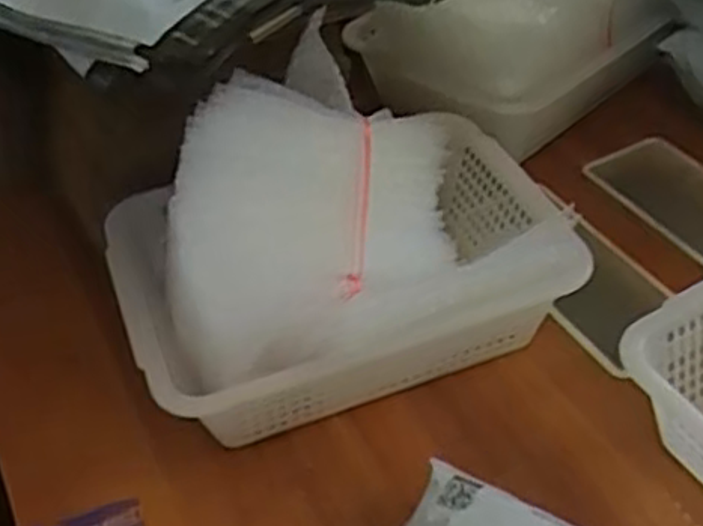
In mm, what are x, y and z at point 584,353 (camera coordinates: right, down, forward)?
(189, 74, 737)

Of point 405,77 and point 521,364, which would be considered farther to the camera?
point 405,77

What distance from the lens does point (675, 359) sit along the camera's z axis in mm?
663

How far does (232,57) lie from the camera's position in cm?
69.6

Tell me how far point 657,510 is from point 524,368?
15.0 cm

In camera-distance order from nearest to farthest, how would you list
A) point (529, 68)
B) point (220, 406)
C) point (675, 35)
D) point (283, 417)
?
point (220, 406), point (283, 417), point (529, 68), point (675, 35)

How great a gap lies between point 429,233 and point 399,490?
19.5 centimetres

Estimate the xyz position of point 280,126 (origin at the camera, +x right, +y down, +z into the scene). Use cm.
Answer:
(-5.5, -10.5, 70.1)

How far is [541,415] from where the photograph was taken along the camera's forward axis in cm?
71.7

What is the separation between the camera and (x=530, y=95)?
2.842 feet

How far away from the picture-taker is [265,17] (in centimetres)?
69.5

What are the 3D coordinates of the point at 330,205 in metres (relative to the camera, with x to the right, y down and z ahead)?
(-0.016, -0.043, 0.671)

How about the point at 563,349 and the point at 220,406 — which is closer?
the point at 220,406

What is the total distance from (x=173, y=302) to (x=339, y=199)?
144mm

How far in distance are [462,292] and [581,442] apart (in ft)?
0.530

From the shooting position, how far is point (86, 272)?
0.904m

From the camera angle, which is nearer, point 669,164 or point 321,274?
point 321,274

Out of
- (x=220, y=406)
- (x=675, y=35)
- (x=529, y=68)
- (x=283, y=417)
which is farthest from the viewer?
(x=675, y=35)

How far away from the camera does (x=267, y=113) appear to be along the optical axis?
703 mm

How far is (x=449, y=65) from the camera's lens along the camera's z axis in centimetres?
84.9

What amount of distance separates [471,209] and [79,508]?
44.6cm

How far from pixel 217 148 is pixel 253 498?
26.5 centimetres

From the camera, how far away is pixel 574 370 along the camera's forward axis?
0.733m
